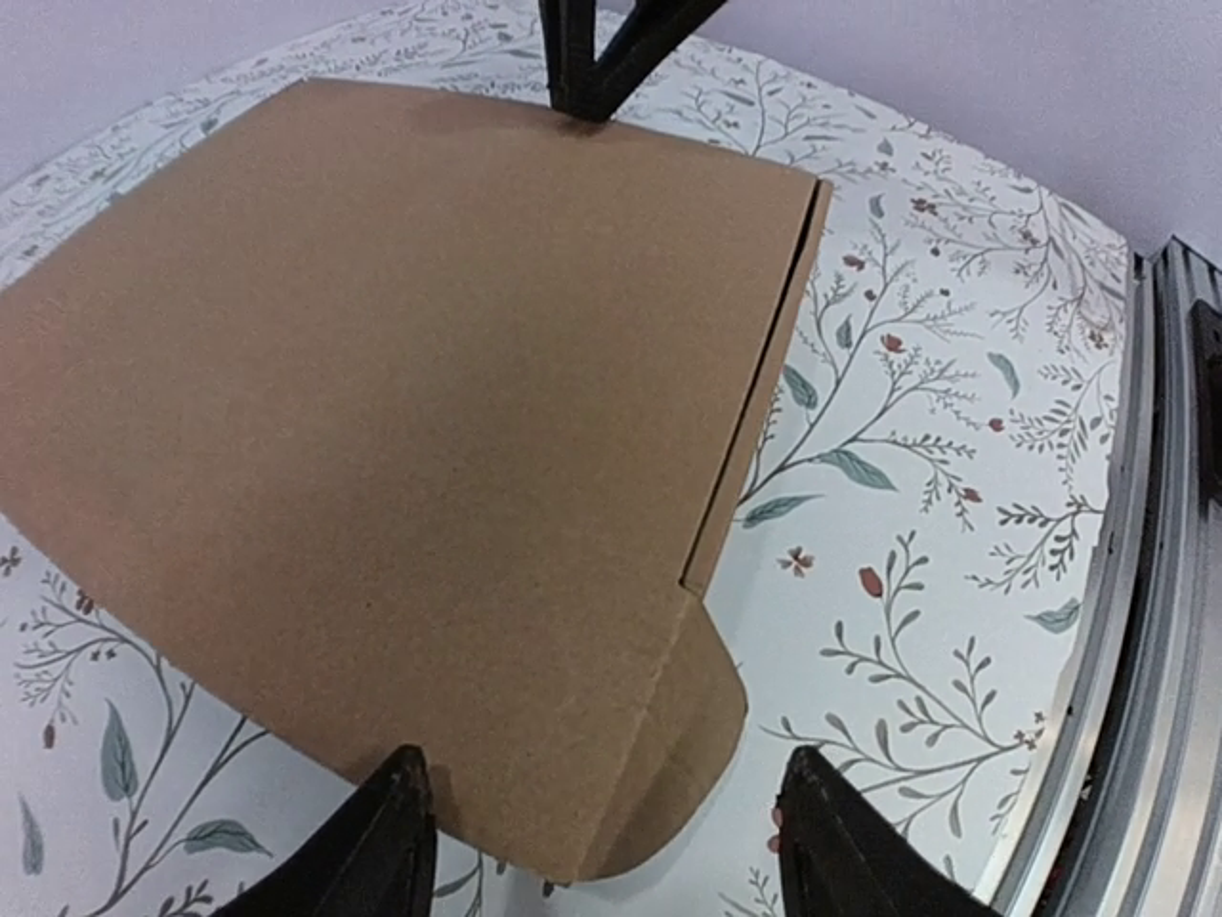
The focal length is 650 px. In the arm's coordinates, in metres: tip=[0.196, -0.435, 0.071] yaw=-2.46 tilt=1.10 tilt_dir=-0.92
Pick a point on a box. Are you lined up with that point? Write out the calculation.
Box: pixel (384, 409)
Where the gripper would land, going straight down: (604, 792)
Gap right in the picture ≈ -0.052 m
Gap up in the picture ≈ 0.079 m
Picture right, in the arm's axes = (cos(yaw), sin(yaw)) = (cos(-2.46), sin(-2.46)) = (-0.777, -0.630)
Picture up, in the arm's axes = (-sin(yaw), cos(yaw)) = (0.630, -0.777)
Move = gap right · picture right + gap up · picture up = -0.052 · (-0.777, -0.630) + 0.079 · (0.630, -0.777) = (0.090, -0.029) m
Goal = tip + move = (0.196, -0.435) + (0.090, -0.029) = (0.286, -0.464) m
Distance to move = √(0.090² + (-0.029)²) = 0.095 m
Lined up (within 0.02 m)? 0.095 ≥ 0.02, so no
